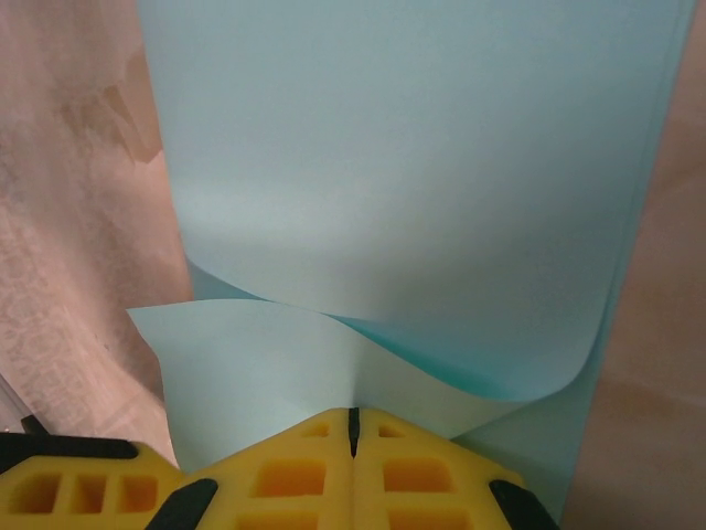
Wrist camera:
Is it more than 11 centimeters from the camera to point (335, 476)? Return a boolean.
False

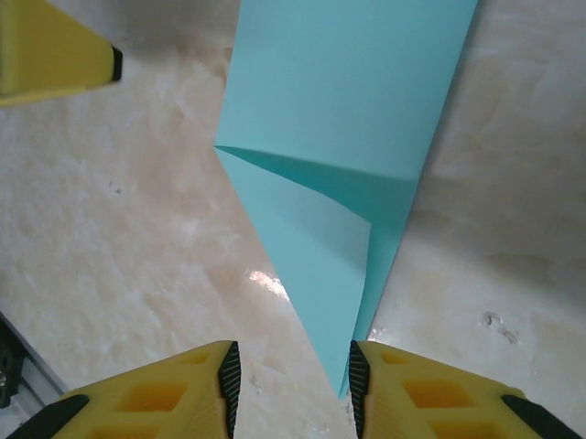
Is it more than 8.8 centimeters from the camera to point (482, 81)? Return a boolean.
True

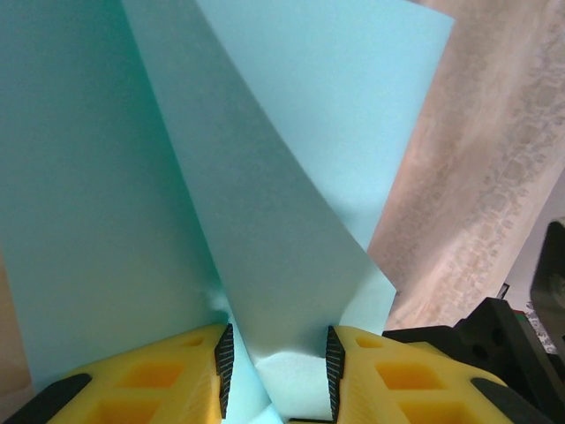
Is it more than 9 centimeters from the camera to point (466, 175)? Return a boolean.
True

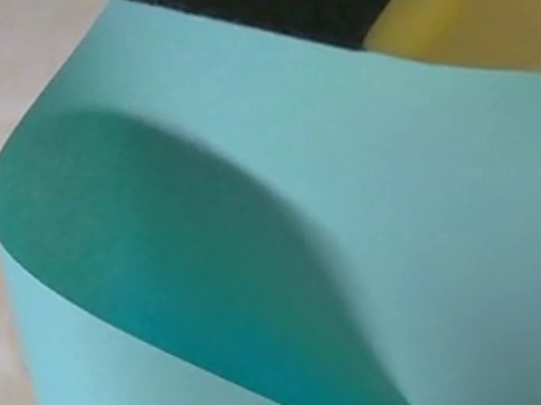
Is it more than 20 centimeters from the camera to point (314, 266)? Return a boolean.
False

